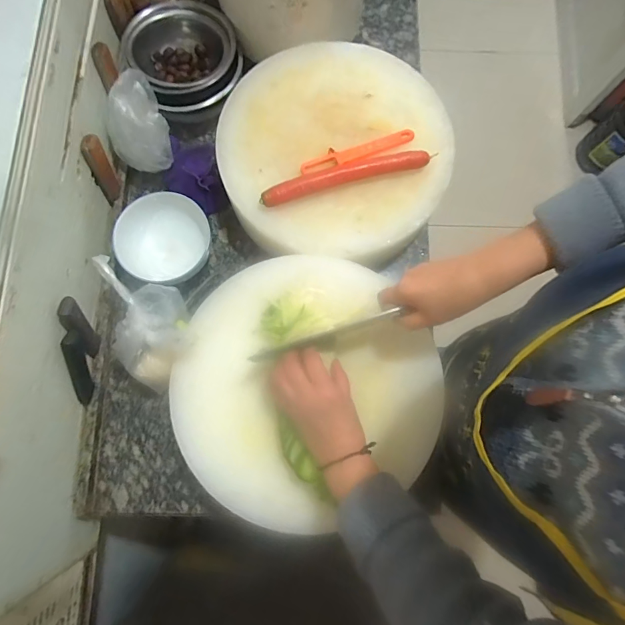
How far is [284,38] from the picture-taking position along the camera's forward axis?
2.199 ft

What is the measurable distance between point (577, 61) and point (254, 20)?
1.490 meters

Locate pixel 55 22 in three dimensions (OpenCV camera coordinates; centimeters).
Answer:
(-33.6, -37.9, 52.6)

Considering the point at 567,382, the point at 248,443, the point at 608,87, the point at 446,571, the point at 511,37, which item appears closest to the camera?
the point at 567,382

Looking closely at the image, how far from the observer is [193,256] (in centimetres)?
67.8

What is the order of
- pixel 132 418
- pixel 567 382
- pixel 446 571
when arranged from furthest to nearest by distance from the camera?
pixel 132 418
pixel 446 571
pixel 567 382

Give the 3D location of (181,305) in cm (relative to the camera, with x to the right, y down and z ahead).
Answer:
(-18.6, -1.0, 57.2)

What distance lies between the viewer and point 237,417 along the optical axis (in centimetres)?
55.6

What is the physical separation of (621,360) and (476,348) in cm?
25.5

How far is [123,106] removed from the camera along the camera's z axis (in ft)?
1.971

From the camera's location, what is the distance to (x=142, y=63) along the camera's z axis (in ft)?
2.374

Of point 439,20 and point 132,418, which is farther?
point 439,20

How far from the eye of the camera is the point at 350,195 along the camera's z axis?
2.023 ft

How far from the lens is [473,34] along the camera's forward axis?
1688 mm

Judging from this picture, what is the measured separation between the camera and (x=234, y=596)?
0.764 metres

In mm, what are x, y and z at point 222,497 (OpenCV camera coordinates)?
(-118, 242, 525)

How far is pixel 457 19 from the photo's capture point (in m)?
1.696

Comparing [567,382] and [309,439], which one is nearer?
[567,382]

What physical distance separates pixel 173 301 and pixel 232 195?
18.6 centimetres

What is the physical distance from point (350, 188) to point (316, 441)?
0.374 metres

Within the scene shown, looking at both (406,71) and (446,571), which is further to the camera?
(406,71)

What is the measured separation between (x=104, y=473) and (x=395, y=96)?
2.485 feet

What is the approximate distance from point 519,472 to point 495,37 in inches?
78.63
